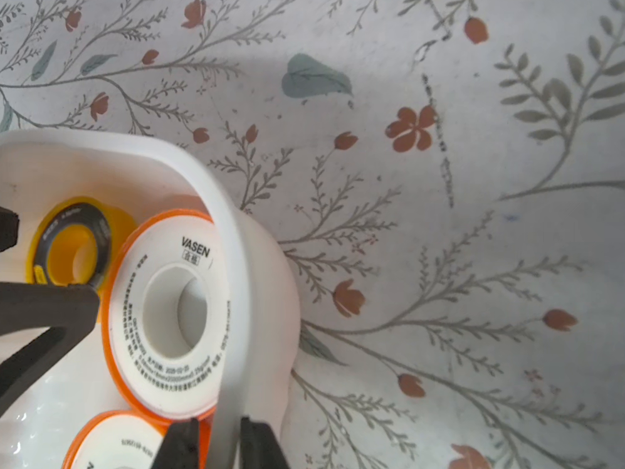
**Question:** Estimate depth: the point at 59,338. I need it in m. A rough figure will do.
**Answer:** 0.13

**Question:** Quick one: depth of the point at 190,133, in m? A rough figure will do.
**Answer:** 0.19

**Question:** Between the point at 387,363 and the point at 242,441, which is further from where the shot was taken?
**Answer:** point at 387,363

**Question:** Where along the depth axis is the point at 396,90, counting from the camera, in m? A rough figure will do.
**Answer:** 0.16

